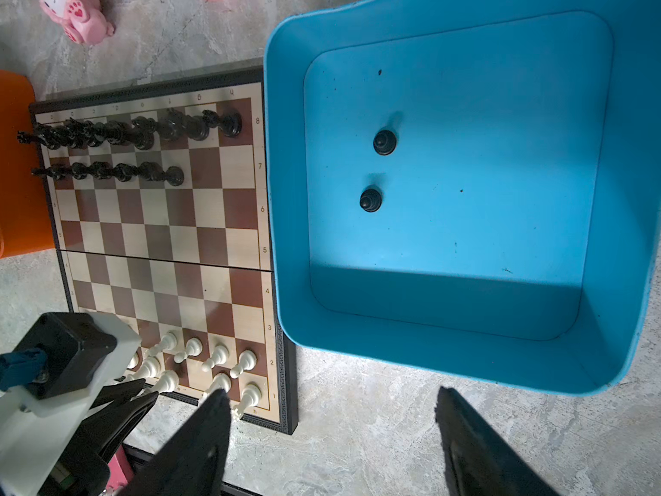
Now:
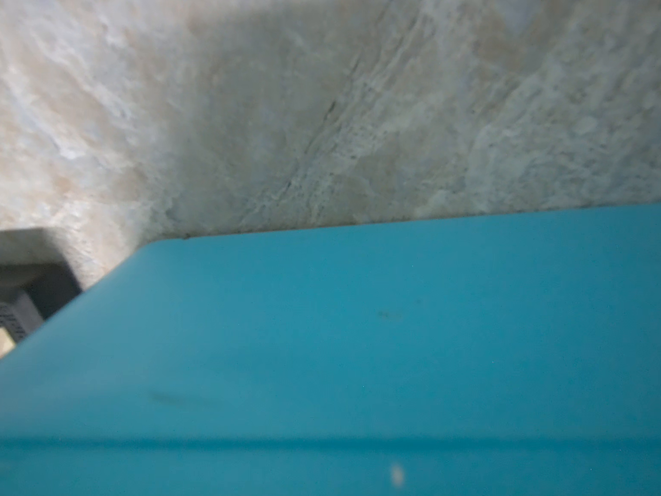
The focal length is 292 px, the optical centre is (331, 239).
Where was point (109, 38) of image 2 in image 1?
out of view
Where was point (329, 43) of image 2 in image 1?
out of view
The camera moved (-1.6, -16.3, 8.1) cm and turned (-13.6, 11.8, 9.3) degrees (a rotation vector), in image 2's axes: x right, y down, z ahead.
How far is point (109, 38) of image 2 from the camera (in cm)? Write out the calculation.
Same point in image 1: out of view, so can't triangulate
Estimated depth ~ 6.5 cm
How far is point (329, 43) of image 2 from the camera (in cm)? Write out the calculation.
Same point in image 1: out of view, so can't triangulate
Estimated depth ~ 6.2 cm
